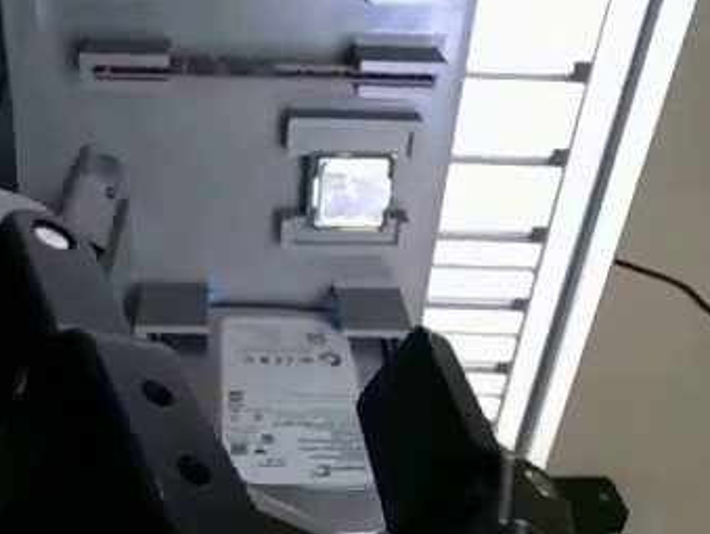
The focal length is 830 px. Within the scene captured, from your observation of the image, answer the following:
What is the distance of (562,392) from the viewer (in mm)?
466

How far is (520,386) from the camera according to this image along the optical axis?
1.504 ft

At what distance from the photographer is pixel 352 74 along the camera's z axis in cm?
34.9

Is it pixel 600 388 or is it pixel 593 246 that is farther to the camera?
pixel 600 388

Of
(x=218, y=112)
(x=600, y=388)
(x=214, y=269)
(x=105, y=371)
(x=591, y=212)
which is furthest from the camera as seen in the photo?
(x=600, y=388)

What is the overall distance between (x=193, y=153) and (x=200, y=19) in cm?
5.8

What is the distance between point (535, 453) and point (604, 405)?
3.706 ft

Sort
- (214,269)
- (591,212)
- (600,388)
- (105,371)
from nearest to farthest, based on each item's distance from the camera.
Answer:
(105,371) < (214,269) < (591,212) < (600,388)

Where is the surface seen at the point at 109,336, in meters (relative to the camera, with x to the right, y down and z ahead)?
(-0.027, 0.008, 0.088)

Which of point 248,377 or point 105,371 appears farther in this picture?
point 248,377

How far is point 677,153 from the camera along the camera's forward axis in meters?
1.31

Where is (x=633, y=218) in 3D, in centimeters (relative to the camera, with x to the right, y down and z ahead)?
(42.5, -7.3, 136.2)

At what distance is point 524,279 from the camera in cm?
42.6

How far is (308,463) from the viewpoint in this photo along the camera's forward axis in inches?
12.44

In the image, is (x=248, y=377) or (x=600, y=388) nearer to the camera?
(x=248, y=377)

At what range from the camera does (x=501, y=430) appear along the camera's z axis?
1.545 feet

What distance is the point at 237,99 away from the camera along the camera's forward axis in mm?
351

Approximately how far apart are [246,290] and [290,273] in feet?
0.07

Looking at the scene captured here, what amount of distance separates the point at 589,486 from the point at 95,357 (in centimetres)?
166.7

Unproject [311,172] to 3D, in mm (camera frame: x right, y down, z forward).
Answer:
(-20, -41, 363)

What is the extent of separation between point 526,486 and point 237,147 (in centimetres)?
26.9

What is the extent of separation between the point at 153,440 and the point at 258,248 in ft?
1.03

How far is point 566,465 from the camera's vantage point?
1.61m
